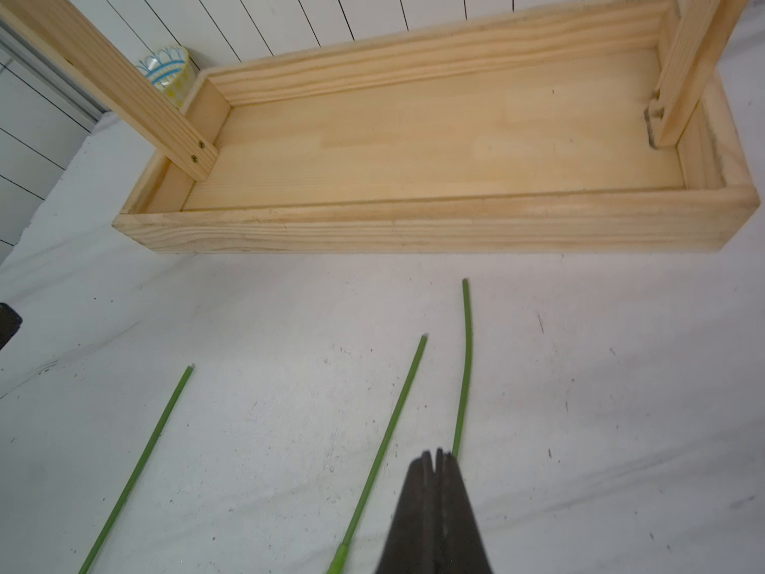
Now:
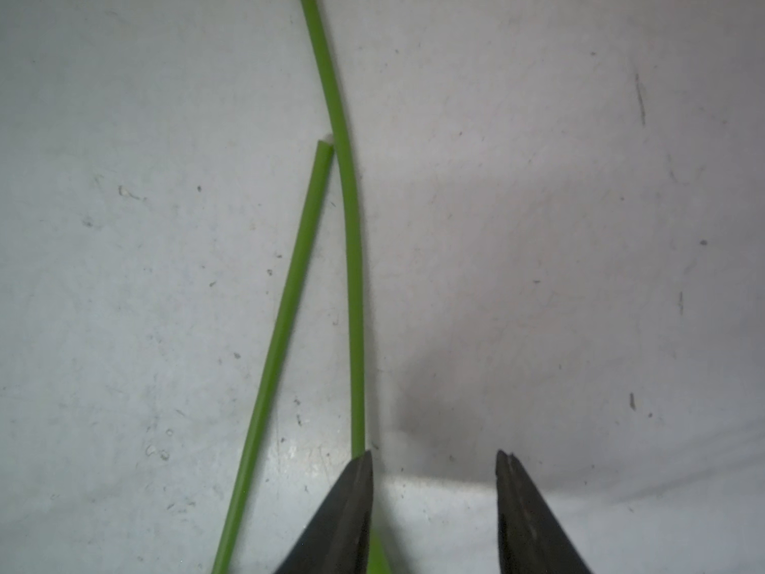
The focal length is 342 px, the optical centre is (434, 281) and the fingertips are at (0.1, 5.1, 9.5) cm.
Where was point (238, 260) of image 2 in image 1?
[381, 379]
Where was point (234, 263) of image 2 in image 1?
[379, 380]
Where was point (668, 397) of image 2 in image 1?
[567, 452]
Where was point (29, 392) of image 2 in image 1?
[280, 433]
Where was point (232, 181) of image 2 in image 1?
[384, 348]
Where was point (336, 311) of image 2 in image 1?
[419, 402]
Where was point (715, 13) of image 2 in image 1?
[566, 295]
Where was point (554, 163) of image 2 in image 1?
[508, 346]
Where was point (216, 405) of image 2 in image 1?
[360, 445]
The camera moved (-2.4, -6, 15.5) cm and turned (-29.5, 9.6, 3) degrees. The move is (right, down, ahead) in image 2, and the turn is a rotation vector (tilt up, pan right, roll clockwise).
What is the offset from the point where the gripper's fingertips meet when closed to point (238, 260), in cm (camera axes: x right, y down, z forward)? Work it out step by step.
Match in image 1: (381, 379)
Lens distortion: small
Corrected for the turn = (381, 379) rotated by (29.5, -9.6, -3) degrees = (321, 203)
Parallax in x = 321 - 238 = 83 px
Pixels from centre = 321 - 434 = -113 px
Depth = (focal length * move right - pixels from centre * move ahead) / parallax = (342 * (-2.4) - (-113) * 15.5) / 83 = (-820.8 - (-1751.5)) / 83 = 930.7 / 83 = 11.2 cm
Right of the camera = (x - centre x) * depth / focal length = (238 - 434) * 11.2 / 342 = -6.4 cm
Down from the camera = (y - centre y) * depth / focal length = (260 - 281) * 11.2 / 342 = -0.7 cm
Offset = (right, down, depth) - fingertips = (-6.4, -0.7, 11.2) - (0.1, 5.1, 9.5) = (-6.5, -5.8, 1.7) cm
Would the fingertips close on that exact spot? no
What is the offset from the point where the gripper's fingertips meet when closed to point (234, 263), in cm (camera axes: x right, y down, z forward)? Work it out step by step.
Match in image 1: (379, 380)
Lens distortion: small
Corrected for the turn = (379, 380) rotated by (29.5, -9.6, -3) degrees = (319, 204)
Parallax in x = 319 - 234 = 85 px
Pixels from centre = 319 - 434 = -115 px
Depth = (focal length * move right - pixels from centre * move ahead) / parallax = (342 * (-2.4) - (-115) * 15.5) / 85 = (-820.8 - (-1782.5)) / 85 = 961.7 / 85 = 11.3 cm
Right of the camera = (x - centre x) * depth / focal length = (234 - 434) * 11.3 / 342 = -6.6 cm
Down from the camera = (y - centre y) * depth / focal length = (263 - 281) * 11.3 / 342 = -0.6 cm
Offset = (right, down, depth) - fingertips = (-6.6, -0.6, 11.3) - (0.1, 5.1, 9.5) = (-6.7, -5.7, 1.8) cm
Would the fingertips close on that exact spot? no
